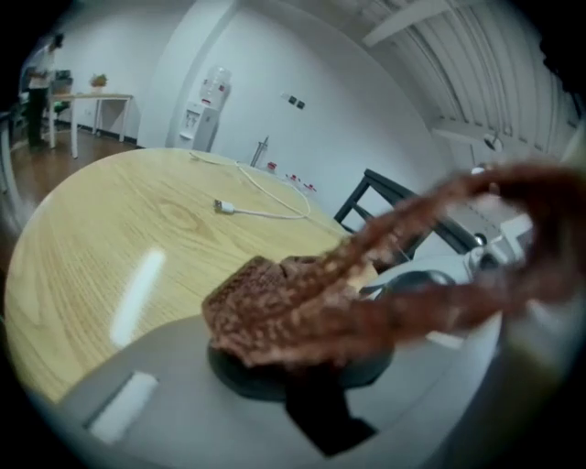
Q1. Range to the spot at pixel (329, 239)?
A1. 27.9 centimeters

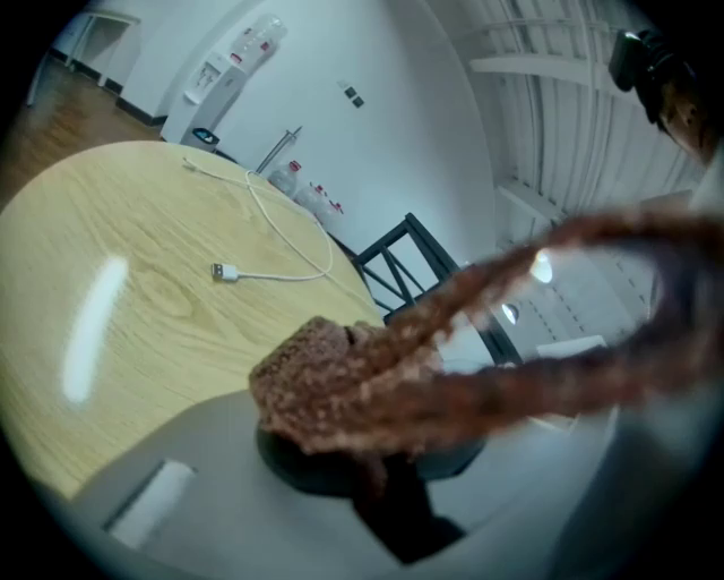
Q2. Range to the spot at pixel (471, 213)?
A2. 219.0 centimeters

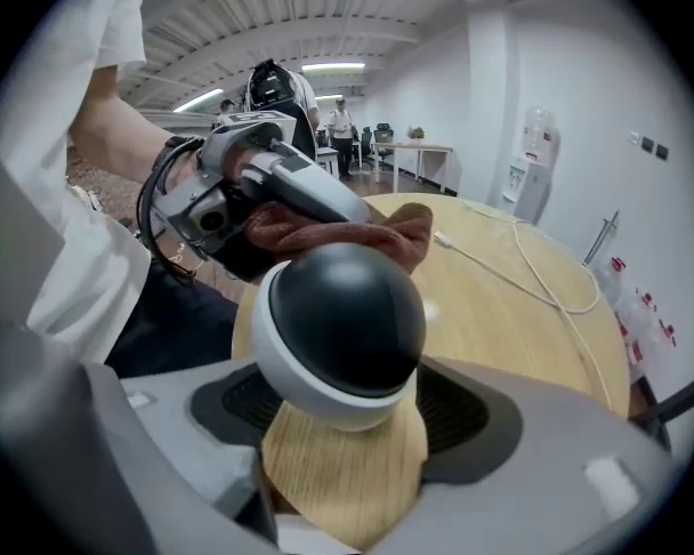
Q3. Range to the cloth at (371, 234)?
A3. 9.5 centimeters

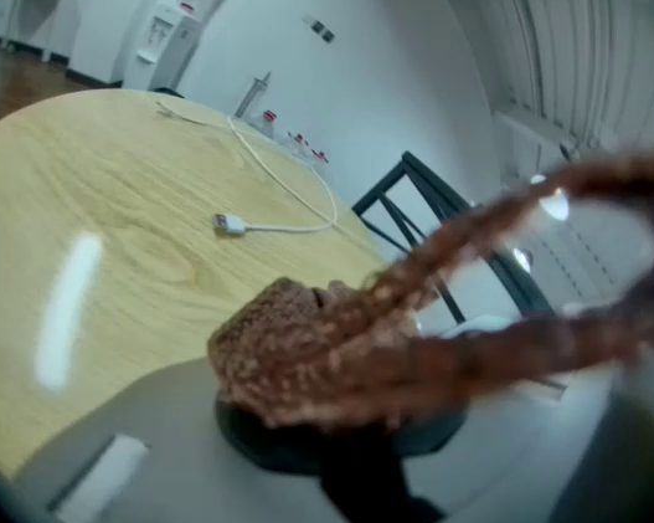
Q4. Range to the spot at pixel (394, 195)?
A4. 216.2 centimeters

